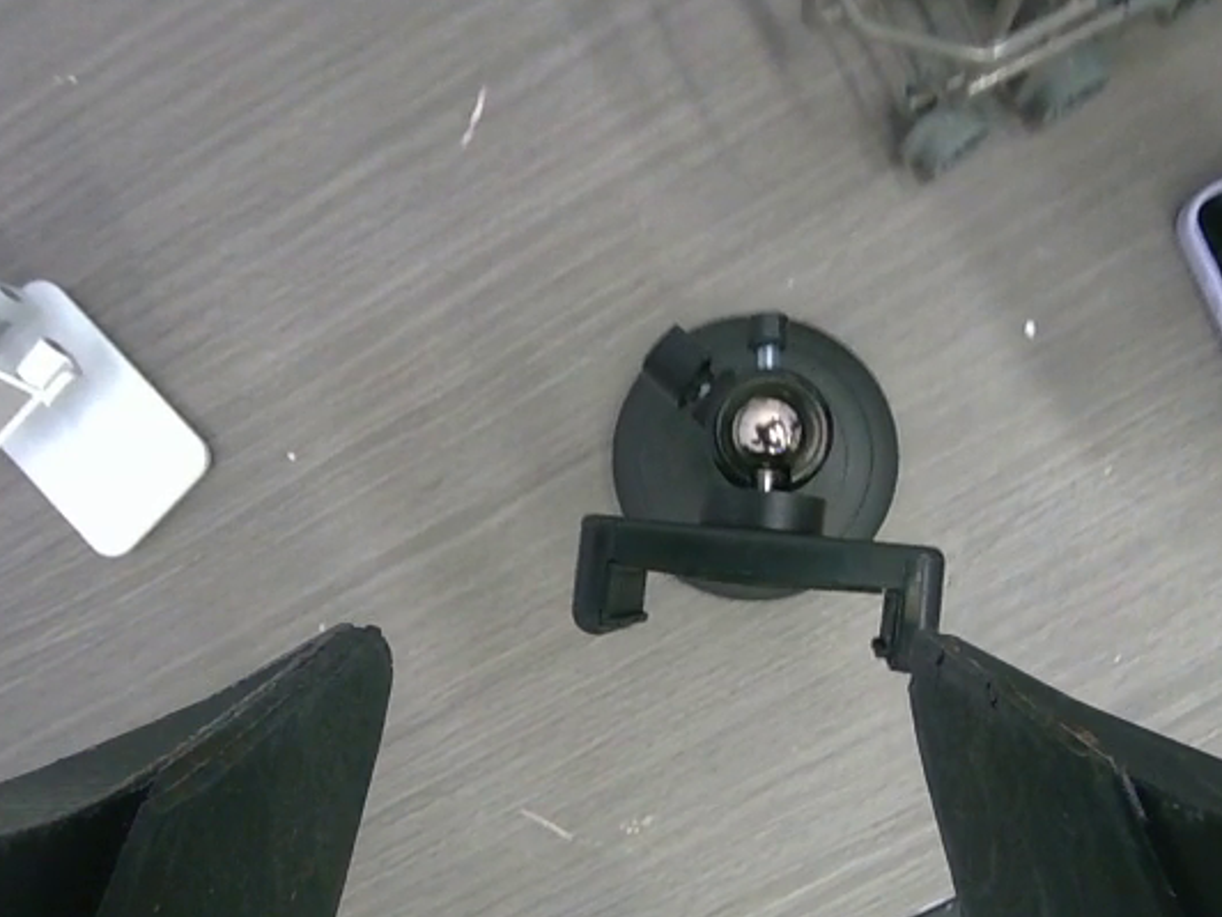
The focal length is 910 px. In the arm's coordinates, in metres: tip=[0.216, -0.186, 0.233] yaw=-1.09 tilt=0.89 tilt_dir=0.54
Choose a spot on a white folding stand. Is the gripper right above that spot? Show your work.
White folding stand: at (31, 382)
Spot straight below the gripper: (693, 579)
Error right in the image ≈ -0.241 m
Error up in the image ≈ 0.074 m
Image right, in the arm's axes = (cos(yaw), sin(yaw)) = (cos(-1.09), sin(-1.09)) = (0.462, -0.887)
Image up, in the arm's axes = (-sin(yaw), cos(yaw)) = (0.887, 0.462)
Move = error right × image right + error up × image up = -0.241 × (0.462, -0.887) + 0.074 × (0.887, 0.462) = (-0.046, 0.248) m
New position = tip + move = (0.216, -0.186) + (-0.046, 0.248) = (0.170, 0.062) m
Length of the move = √((-0.046)² + 0.248²) = 0.252 m
Lined up (within 0.02 m)? 0.252 ≥ 0.02, so no
